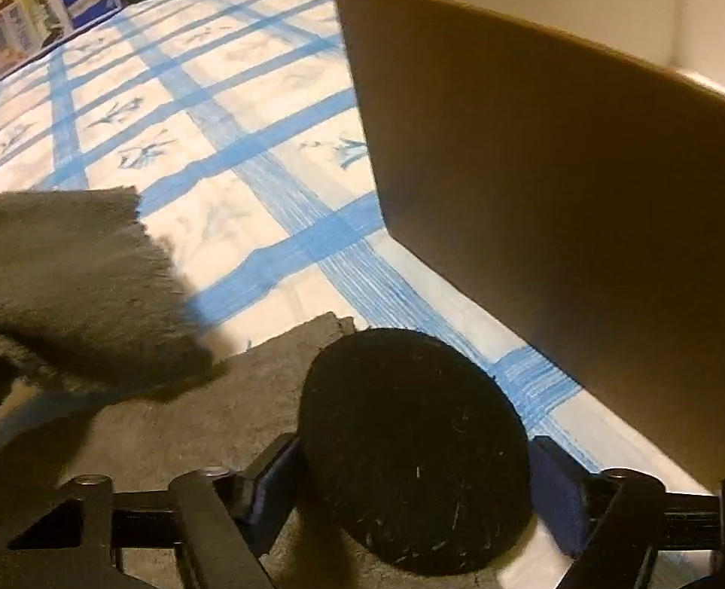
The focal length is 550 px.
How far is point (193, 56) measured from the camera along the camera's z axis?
49.4 centimetres

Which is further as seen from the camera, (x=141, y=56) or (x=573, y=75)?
(x=141, y=56)

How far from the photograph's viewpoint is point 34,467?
0.195 m

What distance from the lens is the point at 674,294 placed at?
0.119 m

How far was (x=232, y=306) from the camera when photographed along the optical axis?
24.4cm

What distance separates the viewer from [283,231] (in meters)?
0.272

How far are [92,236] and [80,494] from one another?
0.517 feet

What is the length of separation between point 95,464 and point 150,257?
8.1 centimetres

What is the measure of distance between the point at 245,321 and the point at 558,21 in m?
0.202

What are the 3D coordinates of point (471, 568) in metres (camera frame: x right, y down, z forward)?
(0.026, 0.067, 0.125)

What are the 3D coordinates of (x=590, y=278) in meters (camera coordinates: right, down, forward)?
(0.062, -0.005, 0.145)

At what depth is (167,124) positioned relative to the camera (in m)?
0.392

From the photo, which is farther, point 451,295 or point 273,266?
point 273,266

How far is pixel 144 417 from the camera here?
0.662 feet

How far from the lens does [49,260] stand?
192 mm

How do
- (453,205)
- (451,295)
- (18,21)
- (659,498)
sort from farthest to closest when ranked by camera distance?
(18,21), (451,295), (453,205), (659,498)

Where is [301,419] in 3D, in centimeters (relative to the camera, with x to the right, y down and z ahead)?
(-1.7, 3.3, 14.8)

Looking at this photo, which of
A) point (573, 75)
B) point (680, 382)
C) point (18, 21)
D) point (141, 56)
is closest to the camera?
point (573, 75)

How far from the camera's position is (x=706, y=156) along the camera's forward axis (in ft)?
0.298

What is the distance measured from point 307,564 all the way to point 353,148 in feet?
0.756

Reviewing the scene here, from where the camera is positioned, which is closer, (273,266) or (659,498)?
(659,498)

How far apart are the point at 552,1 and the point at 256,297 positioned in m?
0.194
